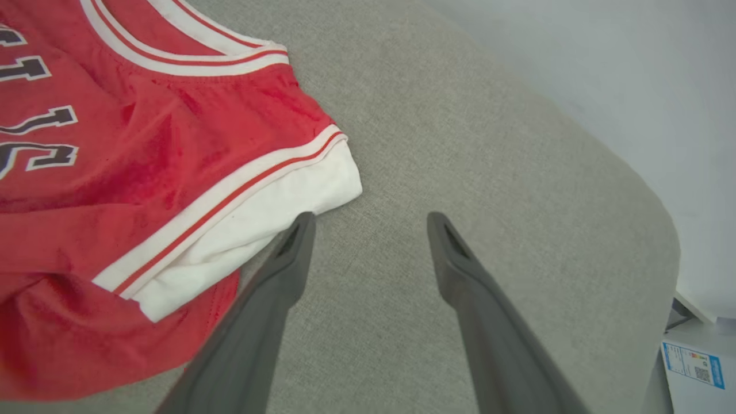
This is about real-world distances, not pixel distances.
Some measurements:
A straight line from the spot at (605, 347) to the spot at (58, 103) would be 45.6 cm long.
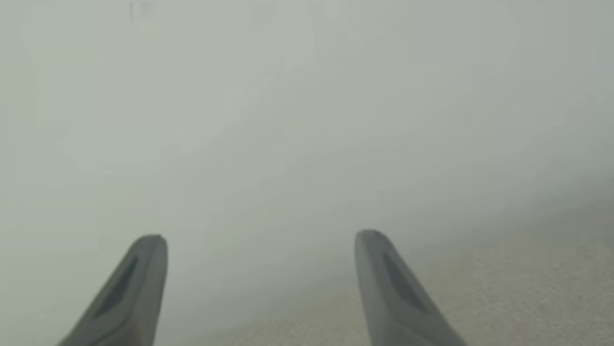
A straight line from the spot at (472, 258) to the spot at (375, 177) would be 17.7 cm long.
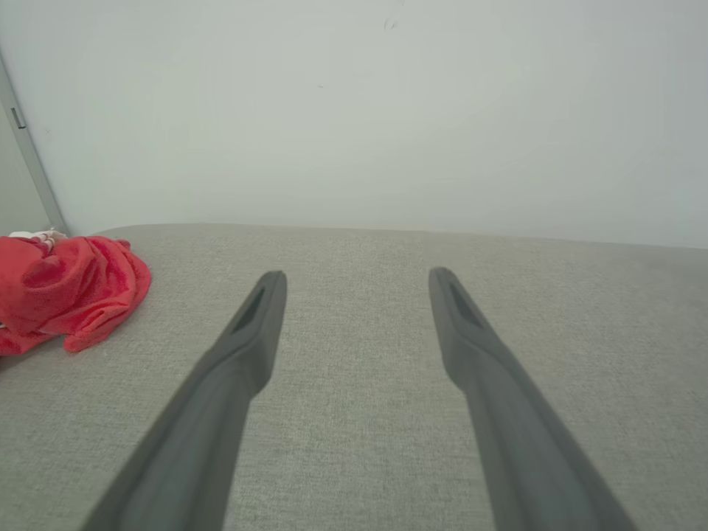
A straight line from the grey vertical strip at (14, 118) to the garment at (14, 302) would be 60.4 cm long.
